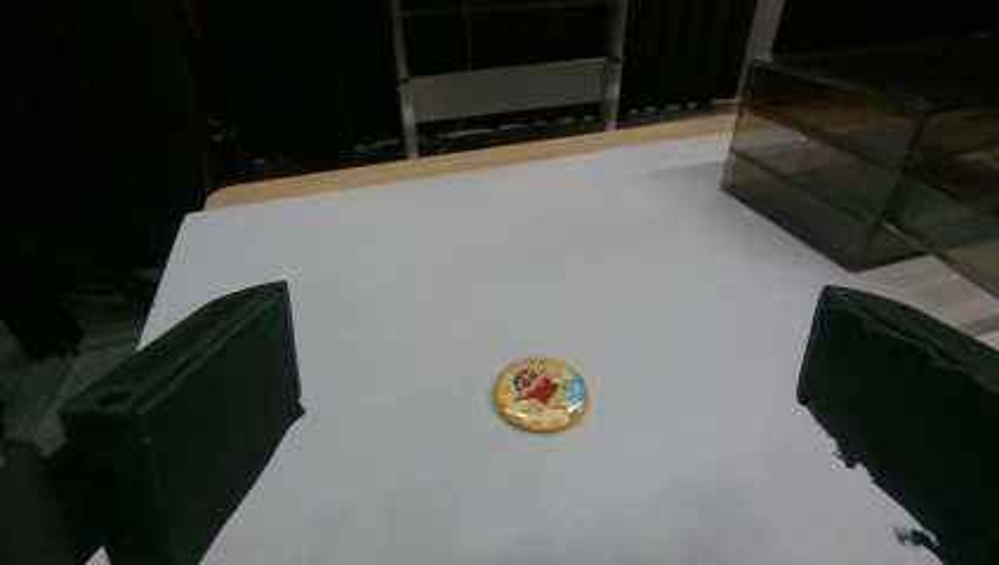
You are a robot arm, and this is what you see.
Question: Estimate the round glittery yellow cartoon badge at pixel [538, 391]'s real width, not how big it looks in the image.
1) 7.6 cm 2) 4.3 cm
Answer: 2)

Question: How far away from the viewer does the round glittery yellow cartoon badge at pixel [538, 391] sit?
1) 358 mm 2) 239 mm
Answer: 2)

